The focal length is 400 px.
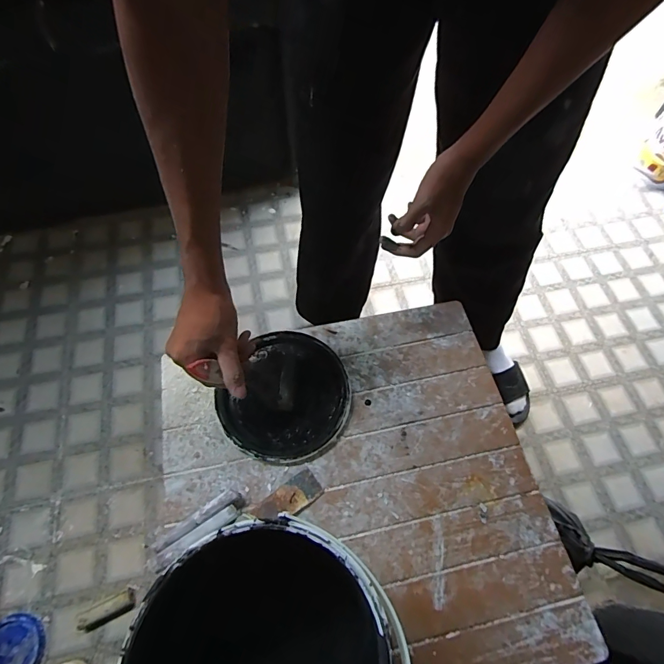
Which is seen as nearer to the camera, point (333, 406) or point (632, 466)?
point (333, 406)

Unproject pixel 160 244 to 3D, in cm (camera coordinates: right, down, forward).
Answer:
(-51.7, -26.2, 121.6)

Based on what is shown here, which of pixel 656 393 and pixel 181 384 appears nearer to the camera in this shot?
pixel 181 384

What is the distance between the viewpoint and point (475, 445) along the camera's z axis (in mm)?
525

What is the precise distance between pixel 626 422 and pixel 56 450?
1382 mm

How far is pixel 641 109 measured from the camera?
5.642 feet

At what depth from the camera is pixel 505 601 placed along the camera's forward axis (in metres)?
0.45

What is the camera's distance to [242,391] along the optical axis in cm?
44.2

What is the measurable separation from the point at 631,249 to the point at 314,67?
4.037 feet

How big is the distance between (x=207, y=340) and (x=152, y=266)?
2.886 feet

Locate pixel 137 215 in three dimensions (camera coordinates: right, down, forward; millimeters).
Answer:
(-612, -366, 1268)

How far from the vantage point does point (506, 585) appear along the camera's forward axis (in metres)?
0.45

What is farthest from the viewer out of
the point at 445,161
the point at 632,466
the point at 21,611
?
the point at 632,466

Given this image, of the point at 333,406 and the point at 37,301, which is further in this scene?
the point at 37,301

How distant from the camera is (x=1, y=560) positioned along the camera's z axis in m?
0.83

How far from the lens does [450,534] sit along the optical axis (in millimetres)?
477

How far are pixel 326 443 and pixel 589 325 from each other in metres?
0.96

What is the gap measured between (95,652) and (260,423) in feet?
2.17

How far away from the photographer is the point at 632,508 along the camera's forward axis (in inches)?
36.31

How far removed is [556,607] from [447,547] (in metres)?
0.13

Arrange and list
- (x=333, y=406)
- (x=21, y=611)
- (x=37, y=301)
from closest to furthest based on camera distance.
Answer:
1. (x=333, y=406)
2. (x=21, y=611)
3. (x=37, y=301)

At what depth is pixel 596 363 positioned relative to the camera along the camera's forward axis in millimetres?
1078

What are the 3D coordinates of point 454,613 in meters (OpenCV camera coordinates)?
(0.133, 0.307, 0.440)
